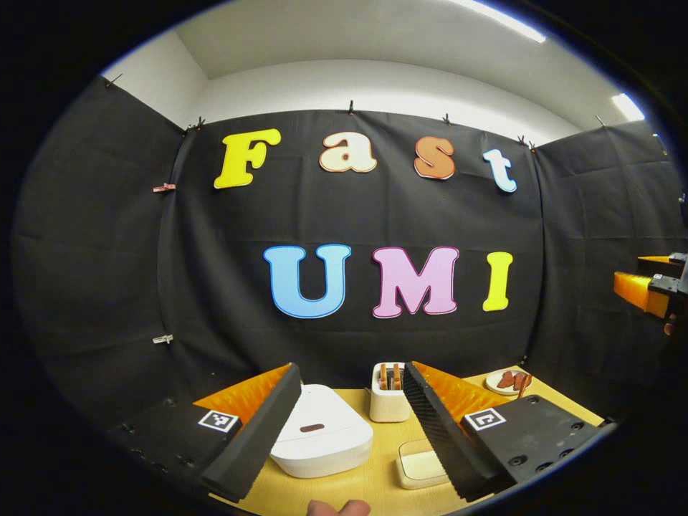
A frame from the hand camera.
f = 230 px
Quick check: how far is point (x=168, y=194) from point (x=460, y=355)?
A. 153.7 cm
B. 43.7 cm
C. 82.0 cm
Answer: A
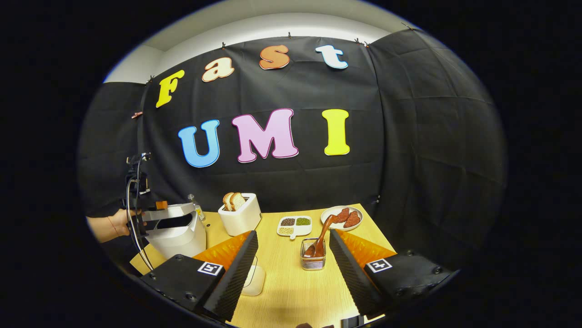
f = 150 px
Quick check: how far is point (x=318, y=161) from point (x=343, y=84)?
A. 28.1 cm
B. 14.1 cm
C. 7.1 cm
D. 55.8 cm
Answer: D
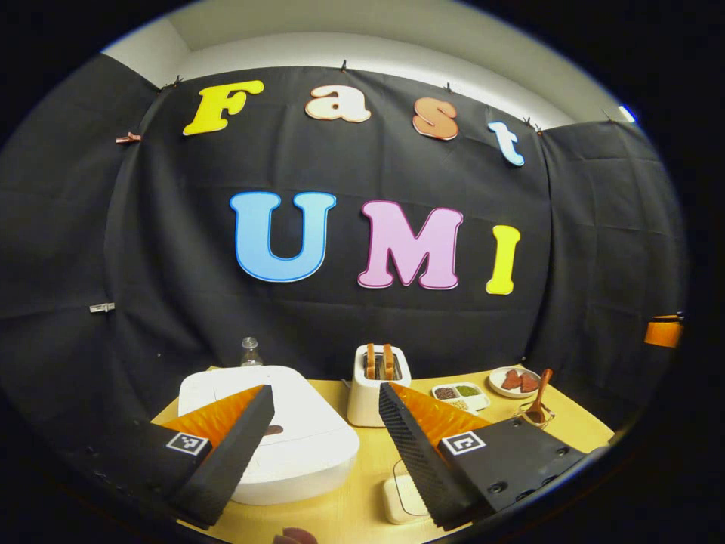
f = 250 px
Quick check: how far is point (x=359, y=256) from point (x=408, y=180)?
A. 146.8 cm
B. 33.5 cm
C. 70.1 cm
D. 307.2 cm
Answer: B
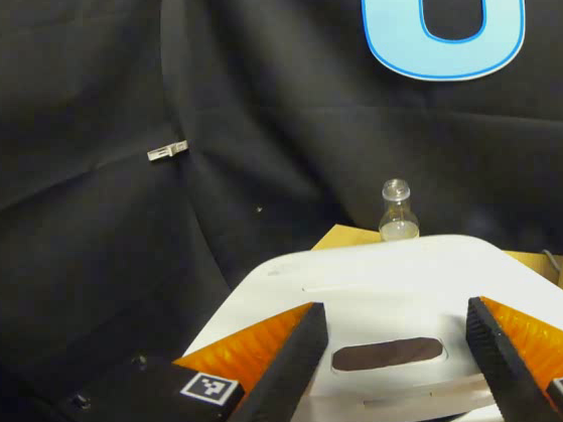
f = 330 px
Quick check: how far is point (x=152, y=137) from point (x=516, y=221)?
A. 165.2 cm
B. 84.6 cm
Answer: B
